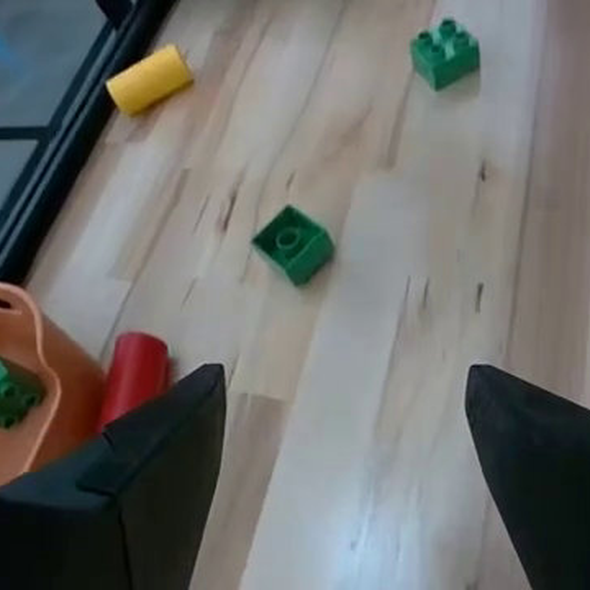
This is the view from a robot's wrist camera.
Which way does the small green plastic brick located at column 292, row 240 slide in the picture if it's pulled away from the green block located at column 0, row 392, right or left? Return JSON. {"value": "right"}
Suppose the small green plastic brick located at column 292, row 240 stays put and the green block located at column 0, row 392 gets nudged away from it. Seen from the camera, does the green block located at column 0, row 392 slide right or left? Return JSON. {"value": "left"}
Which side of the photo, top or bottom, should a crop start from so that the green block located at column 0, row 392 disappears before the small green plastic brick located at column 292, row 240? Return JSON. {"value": "bottom"}
